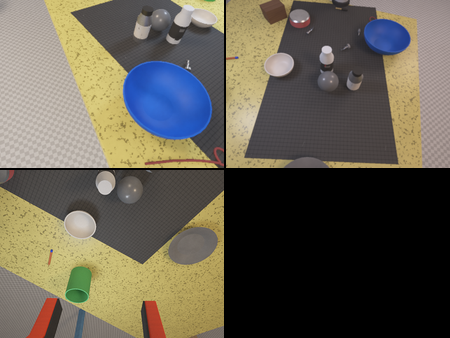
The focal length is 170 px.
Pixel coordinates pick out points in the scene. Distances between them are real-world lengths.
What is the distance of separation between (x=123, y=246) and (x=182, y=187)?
0.25 metres

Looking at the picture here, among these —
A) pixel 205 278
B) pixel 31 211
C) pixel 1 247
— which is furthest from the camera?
pixel 205 278

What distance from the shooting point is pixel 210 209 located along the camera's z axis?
0.50 m

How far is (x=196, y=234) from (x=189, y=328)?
0.67m

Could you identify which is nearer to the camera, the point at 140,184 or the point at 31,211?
the point at 140,184

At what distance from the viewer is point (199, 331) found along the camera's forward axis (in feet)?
3.21

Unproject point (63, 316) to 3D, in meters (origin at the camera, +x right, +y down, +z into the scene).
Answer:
(-0.624, 0.805, 2.147)

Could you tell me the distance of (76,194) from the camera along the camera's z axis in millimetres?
472

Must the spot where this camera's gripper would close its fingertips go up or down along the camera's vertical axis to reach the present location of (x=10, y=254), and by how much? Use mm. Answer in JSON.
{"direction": "up", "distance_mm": 37}

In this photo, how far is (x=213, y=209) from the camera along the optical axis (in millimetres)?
497

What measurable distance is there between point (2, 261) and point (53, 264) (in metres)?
0.20

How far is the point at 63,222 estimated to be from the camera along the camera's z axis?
1.735ft

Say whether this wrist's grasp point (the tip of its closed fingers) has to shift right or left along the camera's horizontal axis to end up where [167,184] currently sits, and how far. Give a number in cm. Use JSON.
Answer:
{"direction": "right", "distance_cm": 15.9}

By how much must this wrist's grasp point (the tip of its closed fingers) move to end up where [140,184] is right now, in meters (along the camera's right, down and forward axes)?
(0.079, -0.210, 0.280)

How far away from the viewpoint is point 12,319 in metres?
2.20

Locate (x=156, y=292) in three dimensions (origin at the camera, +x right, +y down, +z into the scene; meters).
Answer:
(0.199, 0.176, 0.754)

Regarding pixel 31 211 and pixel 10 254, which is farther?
pixel 10 254

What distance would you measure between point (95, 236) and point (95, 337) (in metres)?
2.37

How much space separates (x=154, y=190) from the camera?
462 millimetres

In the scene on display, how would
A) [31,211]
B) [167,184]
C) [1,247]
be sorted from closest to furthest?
1. [167,184]
2. [31,211]
3. [1,247]

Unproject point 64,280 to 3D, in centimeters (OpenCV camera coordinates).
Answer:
(-20.1, 11.0, 70.2)

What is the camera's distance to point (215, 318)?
0.89m

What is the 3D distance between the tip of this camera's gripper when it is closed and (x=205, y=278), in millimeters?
687

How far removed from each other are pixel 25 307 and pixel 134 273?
186.4cm

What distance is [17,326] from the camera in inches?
90.99

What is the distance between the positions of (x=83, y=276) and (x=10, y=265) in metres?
0.29

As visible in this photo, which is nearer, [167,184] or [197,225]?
[167,184]
